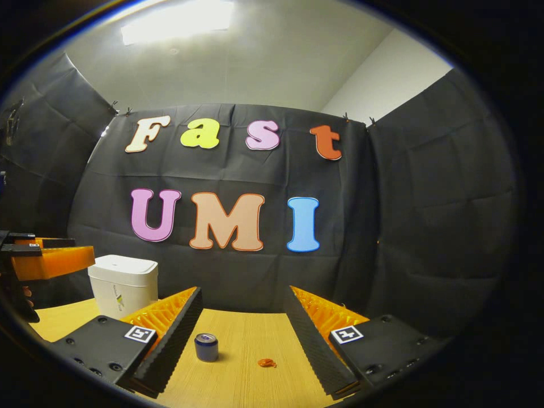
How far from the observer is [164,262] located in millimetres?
771

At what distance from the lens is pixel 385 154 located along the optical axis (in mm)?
1048

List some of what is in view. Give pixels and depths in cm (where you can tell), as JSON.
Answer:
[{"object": "can", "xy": [206, 347], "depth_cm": 29.9}, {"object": "lid", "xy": [122, 266], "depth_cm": 40.1}, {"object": "crumpled paper", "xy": [267, 363]}, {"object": "table", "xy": [236, 374]}]

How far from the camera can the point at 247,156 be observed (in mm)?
1029

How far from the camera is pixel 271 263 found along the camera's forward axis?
2.812 feet

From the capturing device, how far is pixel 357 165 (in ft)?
3.613

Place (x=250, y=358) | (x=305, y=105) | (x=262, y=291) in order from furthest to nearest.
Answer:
1. (x=305, y=105)
2. (x=262, y=291)
3. (x=250, y=358)

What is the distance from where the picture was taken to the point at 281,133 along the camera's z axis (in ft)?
3.687

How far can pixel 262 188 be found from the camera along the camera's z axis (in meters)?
0.971

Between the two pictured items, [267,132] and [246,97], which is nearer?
[267,132]

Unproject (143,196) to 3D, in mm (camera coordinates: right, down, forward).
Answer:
(-681, -65, 829)

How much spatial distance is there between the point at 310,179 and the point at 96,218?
1.263m

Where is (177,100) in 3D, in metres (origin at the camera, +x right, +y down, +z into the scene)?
(-1.241, -1.738, 2.021)

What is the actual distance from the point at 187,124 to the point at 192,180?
0.454 m

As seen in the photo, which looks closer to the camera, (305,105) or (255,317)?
(255,317)

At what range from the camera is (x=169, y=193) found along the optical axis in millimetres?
866

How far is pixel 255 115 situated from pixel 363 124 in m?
0.866

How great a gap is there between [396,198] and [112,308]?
1.409 meters
